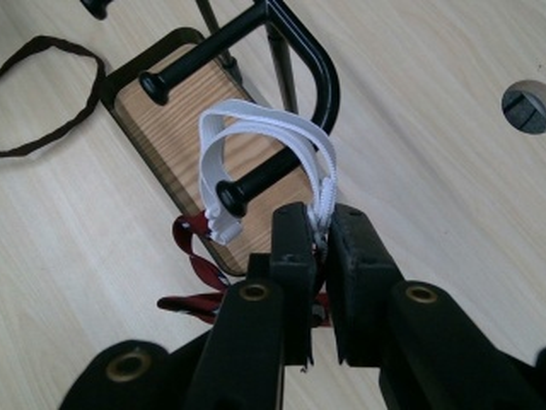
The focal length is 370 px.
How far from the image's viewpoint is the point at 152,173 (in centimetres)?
31.5

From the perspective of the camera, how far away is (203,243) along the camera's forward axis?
30.1 cm

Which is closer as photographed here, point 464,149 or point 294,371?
point 294,371

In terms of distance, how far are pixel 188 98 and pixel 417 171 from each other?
0.666ft

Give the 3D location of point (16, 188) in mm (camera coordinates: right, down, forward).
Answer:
(-223, -14, 324)

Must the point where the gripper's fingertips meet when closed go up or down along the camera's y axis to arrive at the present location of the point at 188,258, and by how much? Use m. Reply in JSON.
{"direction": "down", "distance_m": 0.037}

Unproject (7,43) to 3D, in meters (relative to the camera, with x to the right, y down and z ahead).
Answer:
(-0.250, -0.152, 0.350)

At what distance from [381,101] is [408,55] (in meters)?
0.051

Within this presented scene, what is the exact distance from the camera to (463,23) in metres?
0.328

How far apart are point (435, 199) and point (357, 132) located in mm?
85

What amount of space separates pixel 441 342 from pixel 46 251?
0.336 m

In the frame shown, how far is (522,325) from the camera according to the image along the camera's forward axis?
28.1 centimetres

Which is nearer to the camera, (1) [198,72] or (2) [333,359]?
(2) [333,359]

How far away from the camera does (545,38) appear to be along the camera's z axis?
1.057ft

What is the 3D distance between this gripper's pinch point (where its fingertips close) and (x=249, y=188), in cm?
2.7

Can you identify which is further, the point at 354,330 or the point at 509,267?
the point at 509,267

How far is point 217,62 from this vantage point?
322 millimetres

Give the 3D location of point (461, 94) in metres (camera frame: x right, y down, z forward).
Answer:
(0.163, -0.095, 0.317)

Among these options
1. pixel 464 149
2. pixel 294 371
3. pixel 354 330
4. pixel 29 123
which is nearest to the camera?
pixel 354 330

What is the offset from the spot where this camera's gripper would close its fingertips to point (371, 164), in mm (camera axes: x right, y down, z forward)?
(72, -40, 198)

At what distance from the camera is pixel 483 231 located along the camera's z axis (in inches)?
11.62

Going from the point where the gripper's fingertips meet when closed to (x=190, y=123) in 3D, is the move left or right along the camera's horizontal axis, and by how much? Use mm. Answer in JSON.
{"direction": "left", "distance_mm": 81}

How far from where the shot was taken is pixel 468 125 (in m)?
0.311

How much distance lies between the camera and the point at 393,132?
314mm

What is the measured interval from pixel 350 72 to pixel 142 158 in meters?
0.194

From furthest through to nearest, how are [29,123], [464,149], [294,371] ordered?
1. [29,123]
2. [464,149]
3. [294,371]

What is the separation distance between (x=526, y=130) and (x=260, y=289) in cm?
33.7
